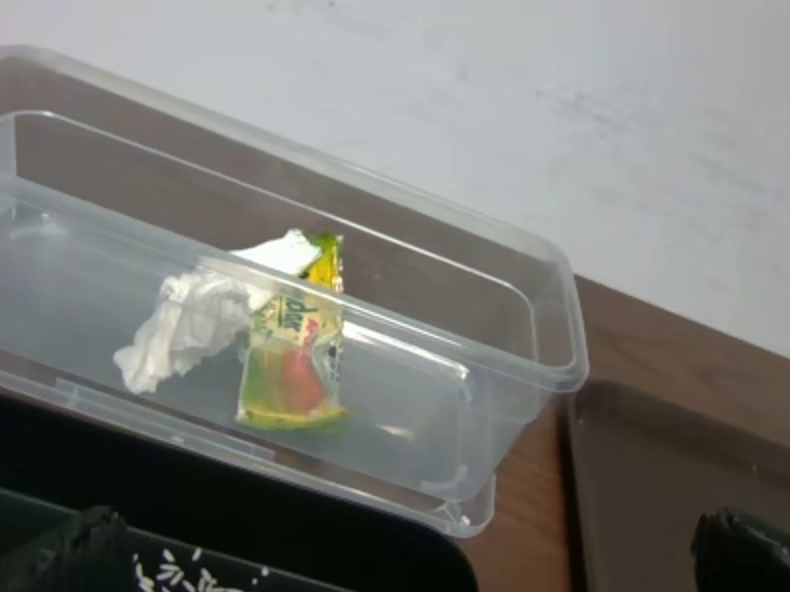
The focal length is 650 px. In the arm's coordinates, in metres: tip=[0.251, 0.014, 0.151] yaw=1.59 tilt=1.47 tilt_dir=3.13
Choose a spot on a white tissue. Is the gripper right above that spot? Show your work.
White tissue: pixel (205, 305)
Spot straight below the gripper: below the image
Error right in the image ~ -0.058 m
Error up in the image ~ 0.163 m
Image right, in the arm's axes = (cos(yaw), sin(yaw)) = (cos(1.59), sin(1.59)) = (-0.019, 1.000)
Image up, in the arm's axes = (-sin(yaw), cos(yaw)) = (-1.000, -0.019)
Move = error right * image right + error up * image up = -0.058 * (-0.019, 1.000) + 0.163 * (-1.000, -0.019) = (-0.162, -0.061) m
Goal = tip + move = (0.251, 0.014) + (-0.162, -0.061) = (0.089, -0.047) m
Distance to move = sqrt((-0.162)**2 + (-0.061)**2) = 0.173 m
Lined up (within 0.02 m)? 0.173 >= 0.02, so no
